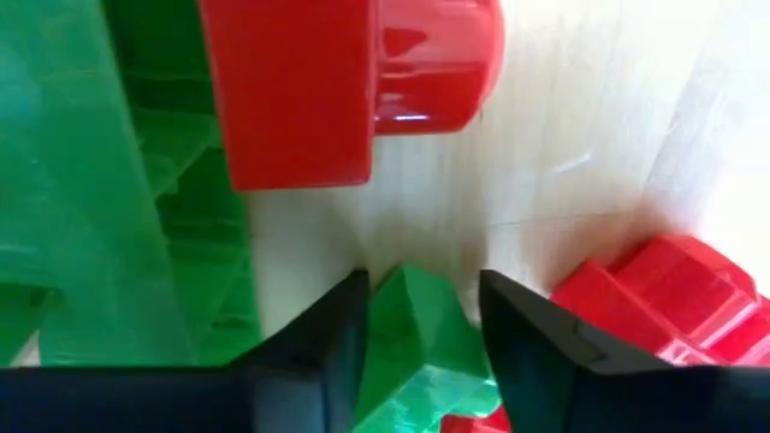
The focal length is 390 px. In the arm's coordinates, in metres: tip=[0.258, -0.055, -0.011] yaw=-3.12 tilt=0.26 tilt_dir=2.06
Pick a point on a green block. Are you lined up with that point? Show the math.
Green block: pixel (416, 325)
Spot straight below the gripper: (425, 284)
Error right in the image ≈ -0.007 m
Error up in the image ≈ 0.007 m (as if seen from straight overhead; perspective puts the point's pixel below the landing spot)
Image right, in the arm's axes = (cos(yaw), sin(yaw)) = (cos(-3.12), sin(-3.12)) = (-1.000, -0.022)
Image up, in the arm's axes = (-sin(yaw), cos(yaw)) = (0.022, -1.000)
Move = error right * image right + error up * image up = -0.007 * (-1.000, -0.022) + 0.007 * (0.022, -1.000) = (0.007, -0.007) m
New position = tip + move = (0.258, -0.055) + (0.007, -0.007) = (0.265, -0.062) m
Length of the move = sqrt(0.007^2 + (-0.007)^2) = 0.010 m
Lined up (within 0.02 m)? 0.010 < 0.02, so yes
